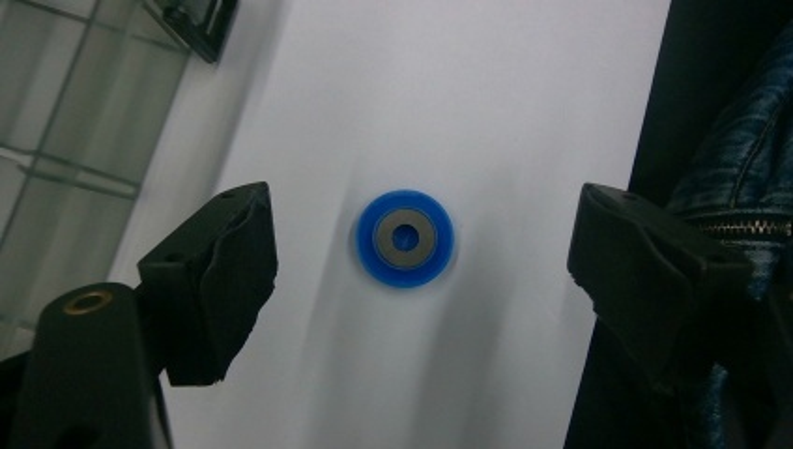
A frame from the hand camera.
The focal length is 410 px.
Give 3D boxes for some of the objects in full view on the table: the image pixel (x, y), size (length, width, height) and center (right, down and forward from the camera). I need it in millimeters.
1. black plastic part: [204, 289], [41, 16, 58], [-38, 11, 98] mm
2. black plastic part: [651, 277], [40, 13, 64], [51, 11, 99] mm

